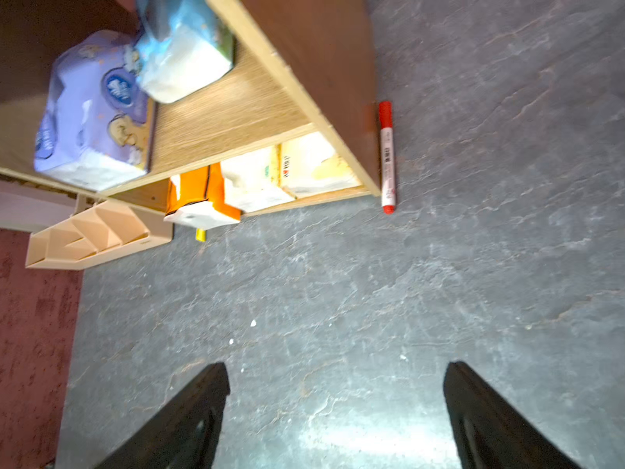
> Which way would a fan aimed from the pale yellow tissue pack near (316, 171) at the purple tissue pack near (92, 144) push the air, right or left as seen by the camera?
Left
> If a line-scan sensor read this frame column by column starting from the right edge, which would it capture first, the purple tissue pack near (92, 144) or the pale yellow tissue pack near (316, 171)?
The pale yellow tissue pack
